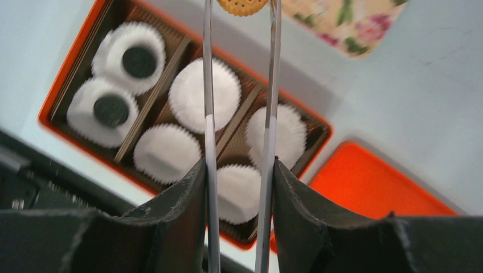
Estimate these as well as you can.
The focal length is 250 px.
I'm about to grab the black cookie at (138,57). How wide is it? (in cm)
4.6cm or so.
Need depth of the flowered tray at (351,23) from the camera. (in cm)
Depth: 32.3cm.
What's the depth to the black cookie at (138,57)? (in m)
0.330m.
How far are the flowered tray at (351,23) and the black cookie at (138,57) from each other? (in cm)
It's about 28.9cm.
